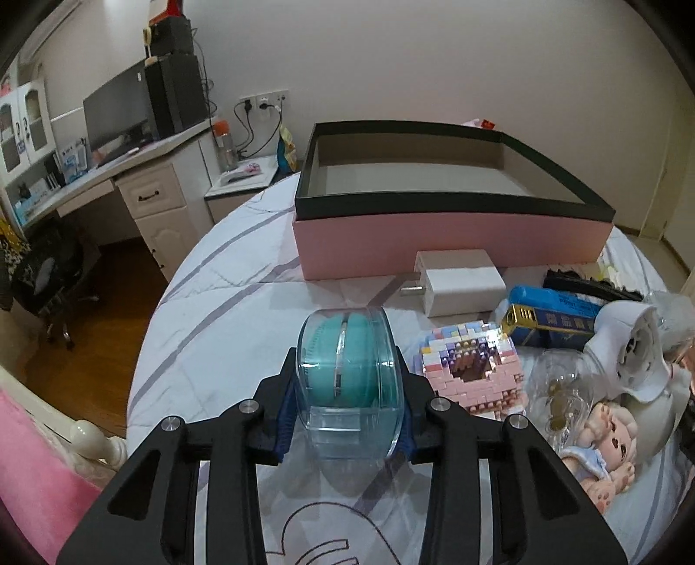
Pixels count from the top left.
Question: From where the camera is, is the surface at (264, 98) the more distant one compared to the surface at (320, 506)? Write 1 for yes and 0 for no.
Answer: 1

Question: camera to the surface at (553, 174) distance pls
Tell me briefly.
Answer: Its depth is about 21.1 cm.

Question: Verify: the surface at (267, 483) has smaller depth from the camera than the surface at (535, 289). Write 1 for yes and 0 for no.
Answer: 1

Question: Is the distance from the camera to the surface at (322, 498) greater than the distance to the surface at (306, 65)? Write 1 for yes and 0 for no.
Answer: 0

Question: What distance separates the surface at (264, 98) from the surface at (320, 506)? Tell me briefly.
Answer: Around 137.9 cm.

